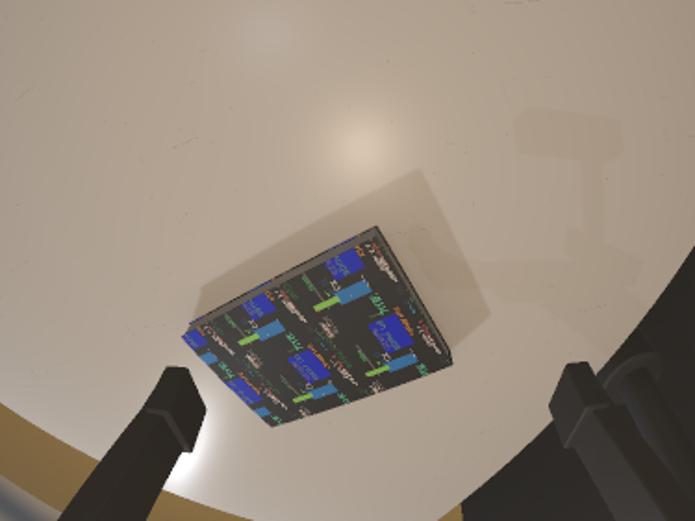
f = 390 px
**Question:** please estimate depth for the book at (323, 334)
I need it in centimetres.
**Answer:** ~35.2cm.

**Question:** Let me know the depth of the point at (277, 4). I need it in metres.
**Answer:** ~0.244m.

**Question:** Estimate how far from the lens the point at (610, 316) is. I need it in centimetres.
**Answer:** ~34.5cm.

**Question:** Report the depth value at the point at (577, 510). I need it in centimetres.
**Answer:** ~47.9cm.

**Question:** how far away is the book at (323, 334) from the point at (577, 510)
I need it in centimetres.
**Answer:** ~54.7cm.

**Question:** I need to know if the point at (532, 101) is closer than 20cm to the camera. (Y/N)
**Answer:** N.

